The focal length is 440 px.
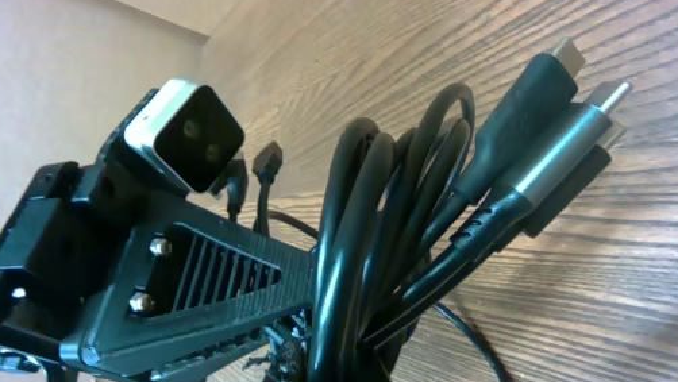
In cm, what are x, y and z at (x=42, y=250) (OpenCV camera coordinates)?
(-9.6, 1.9, 14.1)

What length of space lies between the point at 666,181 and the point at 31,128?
978 mm

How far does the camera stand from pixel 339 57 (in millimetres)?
455

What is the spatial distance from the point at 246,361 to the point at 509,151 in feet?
1.683

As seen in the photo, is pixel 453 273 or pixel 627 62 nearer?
pixel 453 273

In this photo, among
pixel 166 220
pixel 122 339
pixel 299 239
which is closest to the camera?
pixel 122 339

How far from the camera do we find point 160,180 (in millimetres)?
207

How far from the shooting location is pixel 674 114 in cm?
19.2

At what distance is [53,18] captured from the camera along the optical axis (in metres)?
0.866

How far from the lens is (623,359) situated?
0.191 meters

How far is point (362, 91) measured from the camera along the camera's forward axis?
0.406m

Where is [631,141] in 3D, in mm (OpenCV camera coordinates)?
(138, -23, 205)

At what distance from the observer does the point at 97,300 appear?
0.150m

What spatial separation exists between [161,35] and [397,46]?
30.57 inches

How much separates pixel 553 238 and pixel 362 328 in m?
0.173

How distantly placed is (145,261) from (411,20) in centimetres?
29.4

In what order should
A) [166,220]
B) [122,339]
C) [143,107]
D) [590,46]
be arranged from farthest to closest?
[590,46] > [143,107] > [166,220] > [122,339]

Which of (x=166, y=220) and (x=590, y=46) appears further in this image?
(x=590, y=46)

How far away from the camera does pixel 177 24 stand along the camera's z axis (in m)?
0.940

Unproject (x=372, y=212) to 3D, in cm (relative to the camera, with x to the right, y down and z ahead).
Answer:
(0.6, 0.4, 8.4)

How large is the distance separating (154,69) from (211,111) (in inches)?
33.52

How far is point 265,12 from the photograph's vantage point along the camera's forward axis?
677mm

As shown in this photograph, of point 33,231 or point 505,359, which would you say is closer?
point 33,231
